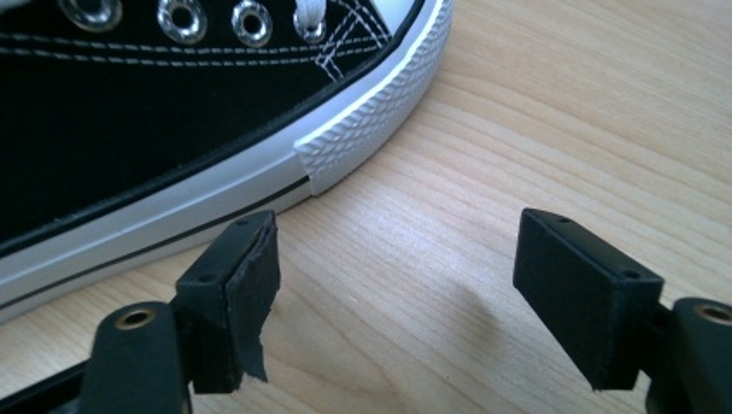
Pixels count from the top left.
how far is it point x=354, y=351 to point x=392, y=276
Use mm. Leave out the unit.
25
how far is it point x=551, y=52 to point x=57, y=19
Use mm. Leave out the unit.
185
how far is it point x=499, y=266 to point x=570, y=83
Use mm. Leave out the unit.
99
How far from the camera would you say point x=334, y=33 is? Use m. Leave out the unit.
0.106
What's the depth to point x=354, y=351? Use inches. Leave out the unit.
4.2
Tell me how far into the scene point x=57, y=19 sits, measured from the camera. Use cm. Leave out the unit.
7.1
